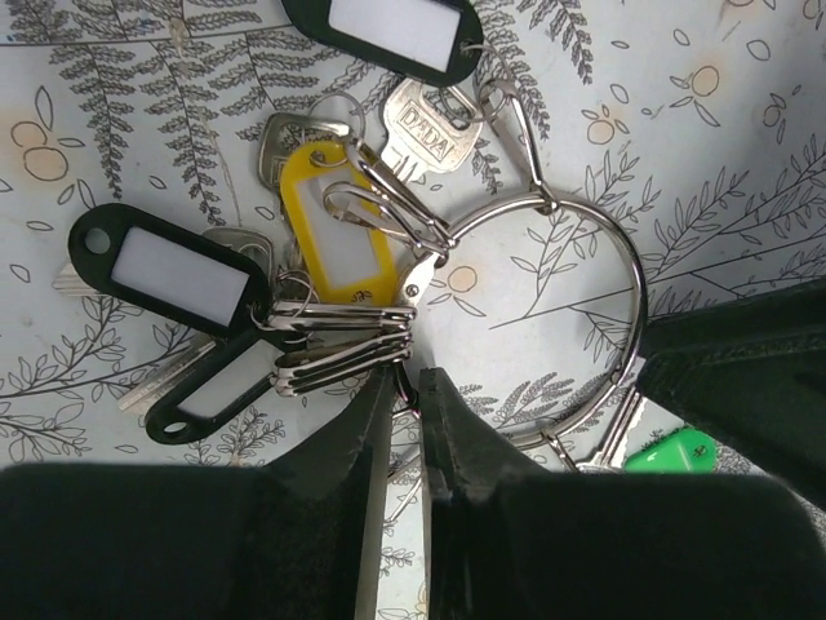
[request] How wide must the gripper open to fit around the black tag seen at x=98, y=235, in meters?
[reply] ~0.022 metres.
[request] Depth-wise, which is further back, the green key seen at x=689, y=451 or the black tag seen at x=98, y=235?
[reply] The green key.
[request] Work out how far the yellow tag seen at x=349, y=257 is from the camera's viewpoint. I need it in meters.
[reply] ~0.135 metres.
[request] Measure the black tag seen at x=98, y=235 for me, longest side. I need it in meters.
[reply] ~0.048 metres.
